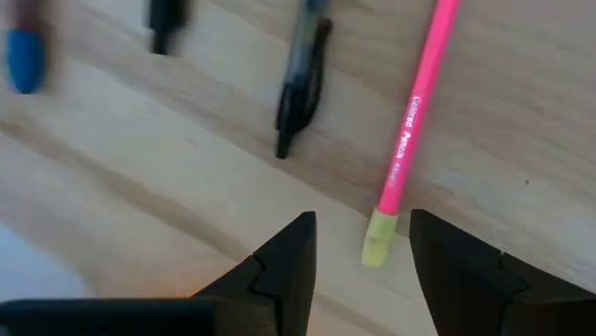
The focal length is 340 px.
If the robot's rightward approach in the camera view was meant to end in line with the brown pencil at (21, 45), which error did it make, stopped short or overshot?
overshot

If the brown pencil at (21, 45) and the dark clip pen at (302, 68) were packed into a tray keeping their left-to-right order from the photo, which end would the brown pencil at (21, 45) go in, right or left?
left

If you spun the picture half a turn, which of the dark clip pen at (302, 68) or the black pen at (165, 7) would sit higher in the frame?
the dark clip pen

If this photo were printed on thin paper, held up to a light and viewed from the back, on which side would the pink pencil at (417, 121) be: right or left?
left

Turned a quarter turn counterclockwise, would the black pen at (165, 7) sit above the dark clip pen at (302, 68) in the picture?
no

